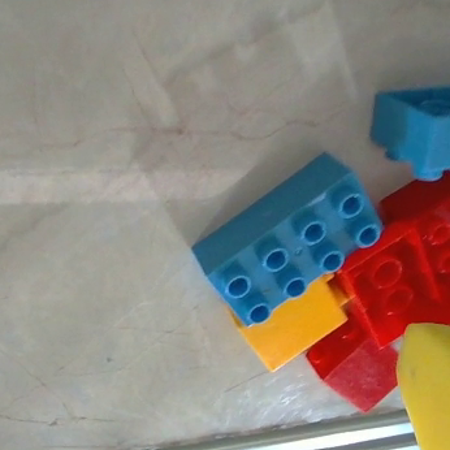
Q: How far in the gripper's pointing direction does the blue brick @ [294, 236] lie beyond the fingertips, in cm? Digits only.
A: 8.2
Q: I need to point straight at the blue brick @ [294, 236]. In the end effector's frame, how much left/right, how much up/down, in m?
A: right: 0.042 / down: 0.031
